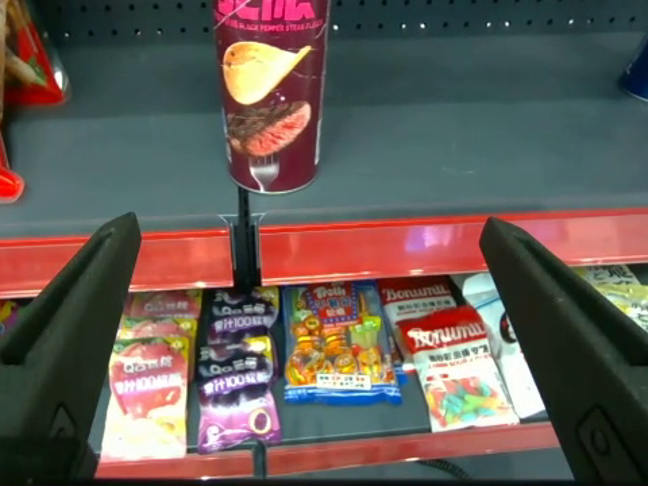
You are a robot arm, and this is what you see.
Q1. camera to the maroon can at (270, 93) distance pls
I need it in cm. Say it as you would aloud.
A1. twenty-four centimetres

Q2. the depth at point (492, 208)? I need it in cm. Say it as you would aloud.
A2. thirty-one centimetres

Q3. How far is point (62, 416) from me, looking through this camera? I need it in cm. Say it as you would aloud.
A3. seven centimetres

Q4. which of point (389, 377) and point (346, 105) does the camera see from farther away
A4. point (389, 377)

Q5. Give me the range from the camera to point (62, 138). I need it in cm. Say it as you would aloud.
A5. thirty-three centimetres

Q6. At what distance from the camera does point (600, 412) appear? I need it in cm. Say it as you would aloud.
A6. eight centimetres

